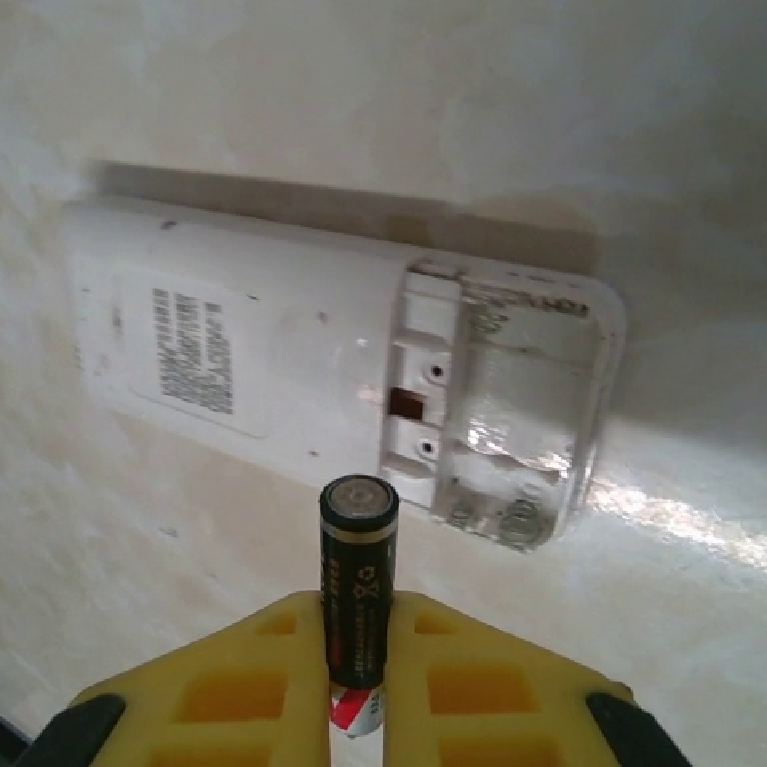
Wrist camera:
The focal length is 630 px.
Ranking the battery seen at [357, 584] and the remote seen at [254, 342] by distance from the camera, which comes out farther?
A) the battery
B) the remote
B
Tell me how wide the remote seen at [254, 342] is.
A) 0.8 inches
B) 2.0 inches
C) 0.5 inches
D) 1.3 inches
B
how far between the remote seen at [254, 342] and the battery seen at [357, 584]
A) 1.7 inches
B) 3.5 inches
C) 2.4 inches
C
